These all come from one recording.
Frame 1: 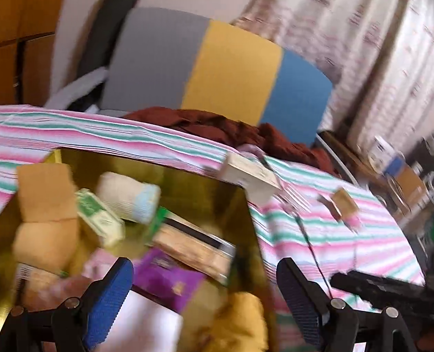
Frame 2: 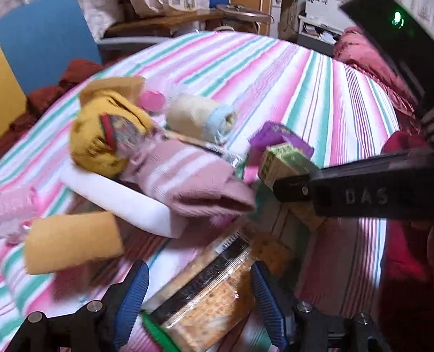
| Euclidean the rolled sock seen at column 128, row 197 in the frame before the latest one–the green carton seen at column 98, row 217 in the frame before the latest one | 41 millimetres. |
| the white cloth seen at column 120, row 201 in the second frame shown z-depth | 116 millimetres. |
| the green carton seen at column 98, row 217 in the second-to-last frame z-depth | 193 millimetres. |
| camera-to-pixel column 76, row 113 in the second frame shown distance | 283 millimetres. |
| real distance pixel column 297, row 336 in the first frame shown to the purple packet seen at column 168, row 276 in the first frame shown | 176 millimetres. |
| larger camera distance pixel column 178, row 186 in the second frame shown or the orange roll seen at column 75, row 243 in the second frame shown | Pixel column 178, row 186 in the second frame shown. |
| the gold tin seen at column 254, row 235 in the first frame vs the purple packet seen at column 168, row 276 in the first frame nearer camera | The purple packet. |
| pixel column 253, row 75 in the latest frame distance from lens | 363 millimetres. |
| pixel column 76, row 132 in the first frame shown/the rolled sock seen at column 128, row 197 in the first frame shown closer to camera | The rolled sock seen at column 128, row 197 in the first frame shown. |
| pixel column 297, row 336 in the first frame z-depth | 187 millimetres. |
